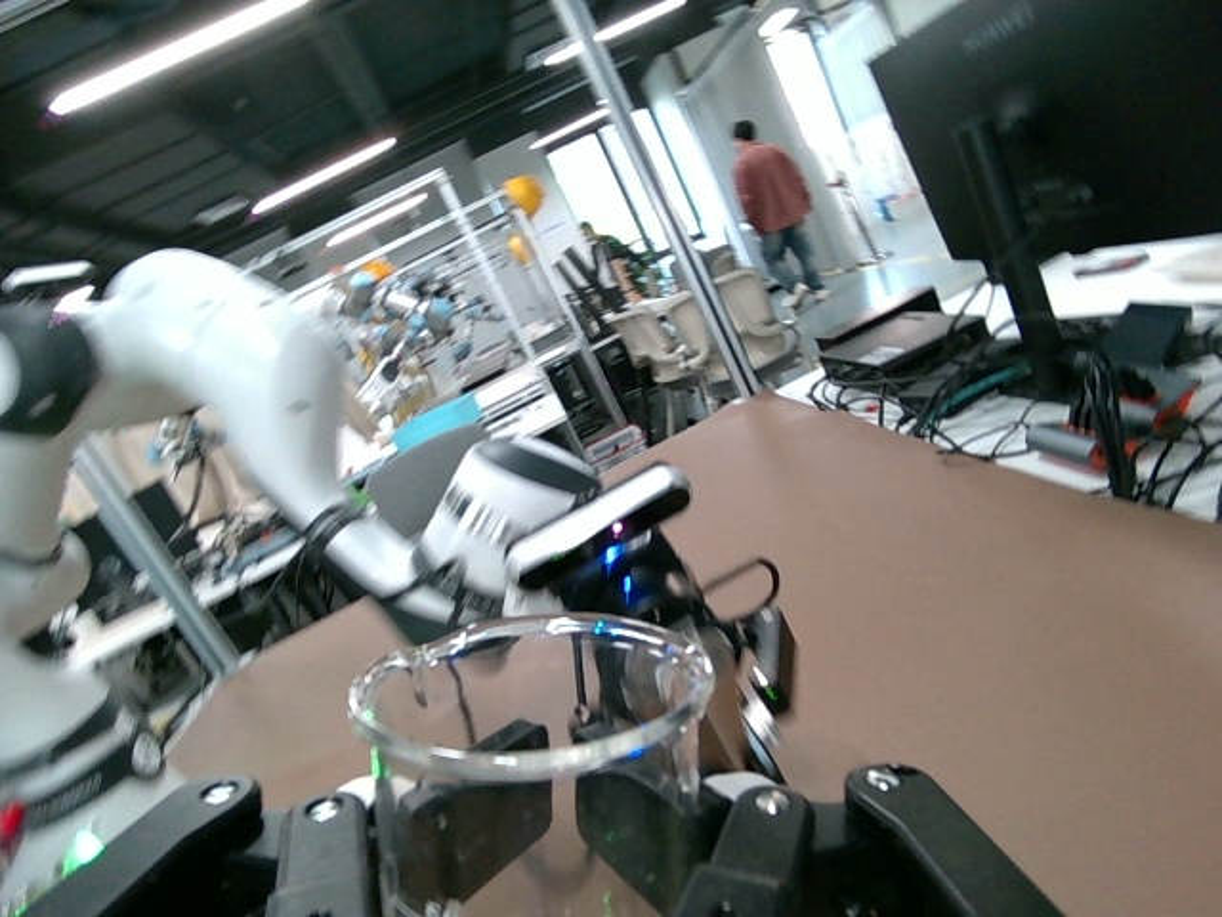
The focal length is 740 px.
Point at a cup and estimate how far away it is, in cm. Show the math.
Pixel: (537, 755)
Edges: (373, 766), (697, 766)
Span in pixels = 697 - 373 = 324 px
Actual span ≈ 4.6 cm
Distance = focal length · actual span / span in pixels = 740 · 4.6 / 324 = 10.5 cm
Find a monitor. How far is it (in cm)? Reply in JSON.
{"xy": [1058, 123], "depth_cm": 78.0}
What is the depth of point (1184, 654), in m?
0.448
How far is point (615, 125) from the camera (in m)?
1.344
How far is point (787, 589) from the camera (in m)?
0.737
